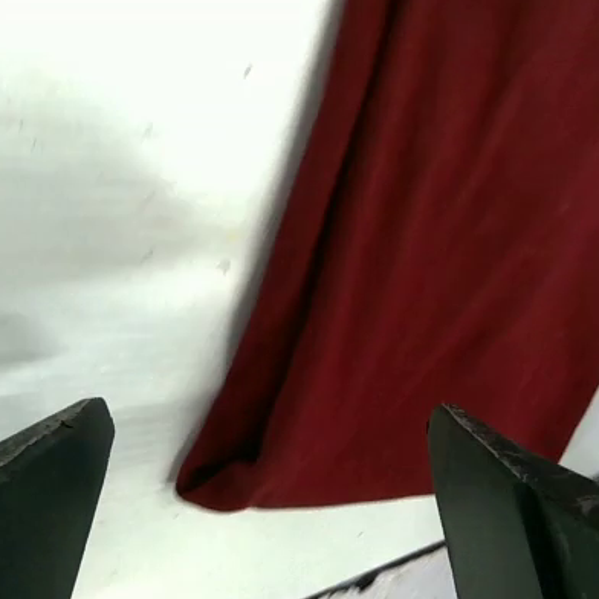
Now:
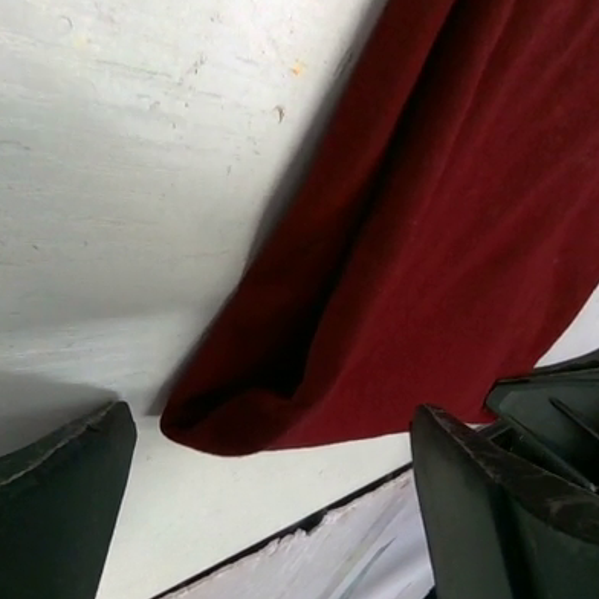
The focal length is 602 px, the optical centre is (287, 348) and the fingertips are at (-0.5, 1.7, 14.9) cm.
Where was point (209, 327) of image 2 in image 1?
[202, 421]
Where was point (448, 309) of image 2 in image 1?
[440, 384]
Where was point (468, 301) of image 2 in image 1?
[461, 375]
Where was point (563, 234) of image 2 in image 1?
[542, 311]
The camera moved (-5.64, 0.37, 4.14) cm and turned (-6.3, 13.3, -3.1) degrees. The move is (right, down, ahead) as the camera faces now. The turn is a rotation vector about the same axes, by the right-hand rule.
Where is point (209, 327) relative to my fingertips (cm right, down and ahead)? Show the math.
In image 1: (202, 421)
Lens distortion: small
Corrected for the turn = (202, 421) rotated by (6.3, -13.3, 3.1) degrees = (51, 348)
Shift in x = 51 - 209 = -158 px
Pixels from centre = 51 - 287 = -236 px
Depth = (focal length * move right - pixels from centre * move ahead) / shift = (602 * (-5.64) - (-236) * 4.14) / (-158) = (-3395.28 - (-977.04)) / (-158) = -2418.24 / (-158) = 15.3 cm
Right of the camera = (x - centre x) * depth / focal length = (209 - 287) * 15.3 / 602 = -2.0 cm
Down from the camera = (y - centre y) * depth / focal length = (327 - 348) * 15.3 / 602 = -0.5 cm
From the fingertips = (right, down, depth) - fingertips = (-2.0, -0.5, 15.3) - (-0.5, 1.7, 14.9) = (-1.5, -2.2, 0.4) cm
Between the fingers? no
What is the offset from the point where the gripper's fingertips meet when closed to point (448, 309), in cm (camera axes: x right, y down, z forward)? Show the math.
In image 1: (440, 384)
Lens distortion: small
Corrected for the turn = (440, 384) rotated by (6.3, -13.3, 3.1) degrees = (297, 322)
Shift in x = 297 - 448 = -151 px
Pixels from centre = 297 - 287 = 10 px
Depth = (focal length * move right - pixels from centre * move ahead) / shift = (602 * (-5.64) - 10 * 4.14) / (-151) = (-3395.28 - 41.4) / (-151) = -3436.68 / (-151) = 22.8 cm
Right of the camera = (x - centre x) * depth / focal length = (448 - 287) * 22.8 / 602 = 6.1 cm
Down from the camera = (y - centre y) * depth / focal length = (309 - 348) * 22.8 / 602 = -1.5 cm
From the fingertips = (right, down, depth) - fingertips = (6.1, -1.5, 22.8) - (-0.5, 1.7, 14.9) = (6.6, -3.2, 7.9) cm
Between the fingers? no
